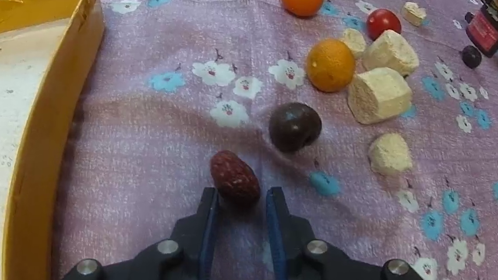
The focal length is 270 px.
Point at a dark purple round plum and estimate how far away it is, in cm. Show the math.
Location: (293, 127)
Edge pixels: (270, 137), (317, 113)
Span in pixels = sqrt((317 - 270)^2 + (137 - 113)^2) = 53 px
Real span ≈ 2.8 cm
Depth = focal length * real span / span in pixels = 270 * 2.8 / 53 = 14.3 cm
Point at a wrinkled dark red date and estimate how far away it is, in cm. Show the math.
Location: (234, 176)
Edge pixels: (214, 155), (254, 205)
Span in pixels = sqrt((254 - 214)^2 + (205 - 155)^2) = 64 px
Real span ≈ 3.1 cm
Depth = focal length * real span / span in pixels = 270 * 3.1 / 64 = 13.1 cm
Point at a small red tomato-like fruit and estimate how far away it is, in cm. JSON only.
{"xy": [383, 23], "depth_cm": 18.5}
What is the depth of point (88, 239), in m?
0.11
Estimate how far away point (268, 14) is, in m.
0.20
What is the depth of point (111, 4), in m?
0.20
